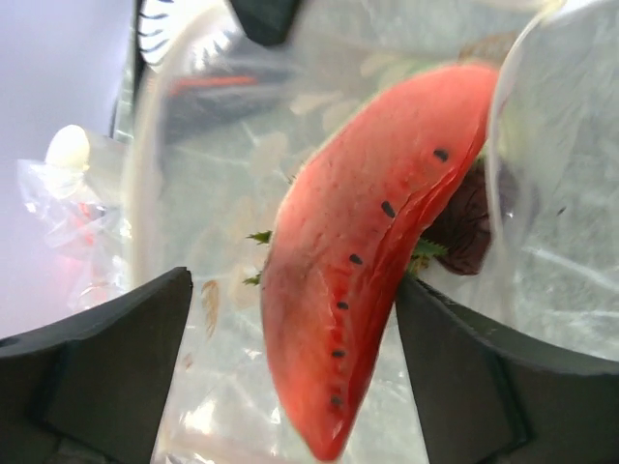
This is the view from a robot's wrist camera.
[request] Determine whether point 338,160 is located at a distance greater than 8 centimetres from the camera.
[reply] Yes.
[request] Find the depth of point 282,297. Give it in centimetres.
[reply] Estimated at 14.5 centimetres.
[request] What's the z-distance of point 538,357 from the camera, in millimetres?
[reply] The depth is 69 millimetres.
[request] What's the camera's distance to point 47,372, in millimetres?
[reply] Somewhere near 68 millimetres.
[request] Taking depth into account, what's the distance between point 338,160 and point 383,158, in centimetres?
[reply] Approximately 1.7 centimetres.
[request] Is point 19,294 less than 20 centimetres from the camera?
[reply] No.
